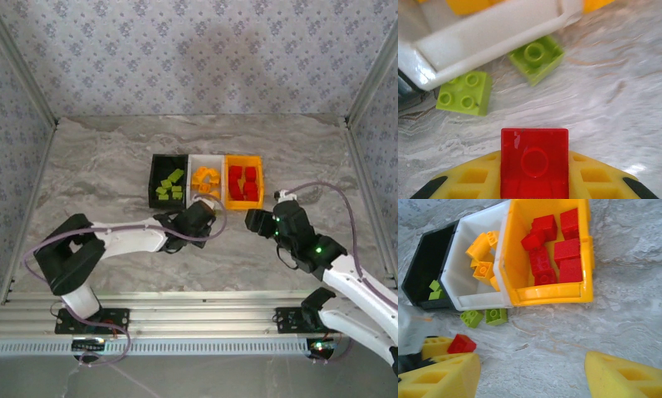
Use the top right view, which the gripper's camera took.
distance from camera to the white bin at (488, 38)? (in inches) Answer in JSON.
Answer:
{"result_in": 4.0}
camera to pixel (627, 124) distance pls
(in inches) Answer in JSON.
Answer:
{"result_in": 5.1}
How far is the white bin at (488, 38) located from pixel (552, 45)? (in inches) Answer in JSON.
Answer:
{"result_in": 1.7}
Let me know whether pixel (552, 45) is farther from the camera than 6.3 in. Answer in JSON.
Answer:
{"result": false}
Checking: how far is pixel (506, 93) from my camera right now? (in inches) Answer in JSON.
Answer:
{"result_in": 5.3}
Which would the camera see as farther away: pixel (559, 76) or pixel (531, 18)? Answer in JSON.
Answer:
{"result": "pixel (559, 76)"}
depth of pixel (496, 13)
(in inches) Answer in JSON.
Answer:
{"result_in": 3.8}
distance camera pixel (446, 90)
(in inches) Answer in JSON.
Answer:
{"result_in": 4.6}
